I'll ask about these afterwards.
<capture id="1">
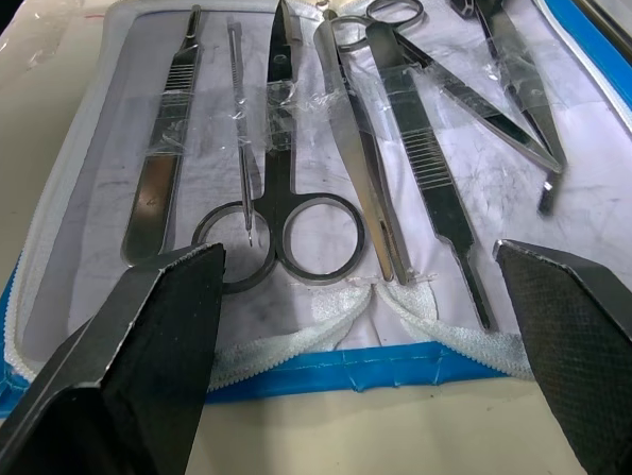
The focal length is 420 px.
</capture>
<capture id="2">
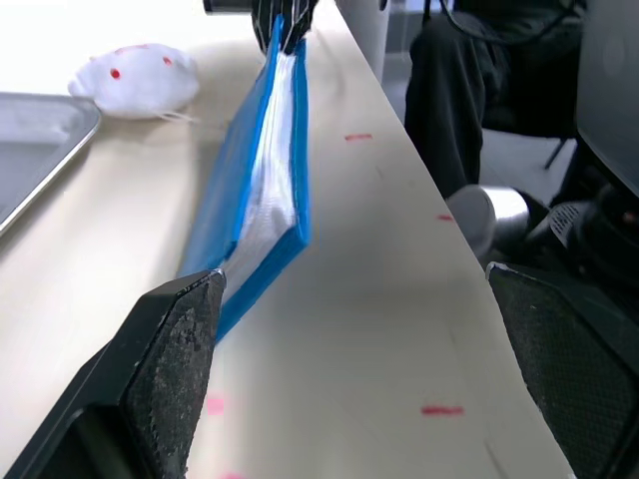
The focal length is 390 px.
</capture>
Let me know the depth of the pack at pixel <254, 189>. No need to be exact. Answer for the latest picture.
about 13cm
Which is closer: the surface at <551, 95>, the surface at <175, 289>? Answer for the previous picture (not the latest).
the surface at <175, 289>
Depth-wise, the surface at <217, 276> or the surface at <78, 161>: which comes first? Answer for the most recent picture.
the surface at <217, 276>
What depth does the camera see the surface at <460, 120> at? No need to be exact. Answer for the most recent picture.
about 85cm
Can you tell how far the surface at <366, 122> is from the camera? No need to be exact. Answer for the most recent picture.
about 30cm
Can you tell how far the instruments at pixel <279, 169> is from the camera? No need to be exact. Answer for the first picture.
about 12cm
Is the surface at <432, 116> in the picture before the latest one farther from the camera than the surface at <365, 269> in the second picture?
no
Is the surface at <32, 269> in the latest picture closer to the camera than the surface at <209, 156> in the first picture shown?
no
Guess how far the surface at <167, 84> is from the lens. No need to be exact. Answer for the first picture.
about 14cm
